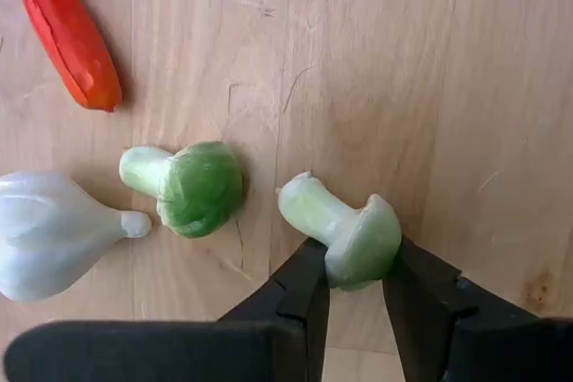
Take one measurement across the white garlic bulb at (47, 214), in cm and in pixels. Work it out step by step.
True size ≈ 3.1 cm
Edge pixels: (19, 172), (85, 272)
Apparent size = sqrt((85 - 19)^2 + (272 - 172)^2) = 120 px
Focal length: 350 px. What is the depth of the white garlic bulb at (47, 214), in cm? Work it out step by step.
Distance = focal length * true size / apparent size = 350 * 3.1 / 120 = 9.0 cm
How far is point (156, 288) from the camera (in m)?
0.12
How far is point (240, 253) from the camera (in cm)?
11.3
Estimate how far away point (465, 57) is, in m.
0.10
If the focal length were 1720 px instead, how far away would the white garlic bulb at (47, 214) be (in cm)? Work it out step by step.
Distance = focal length * true size / apparent size = 1720 * 3.1 / 120 = 44.4 cm
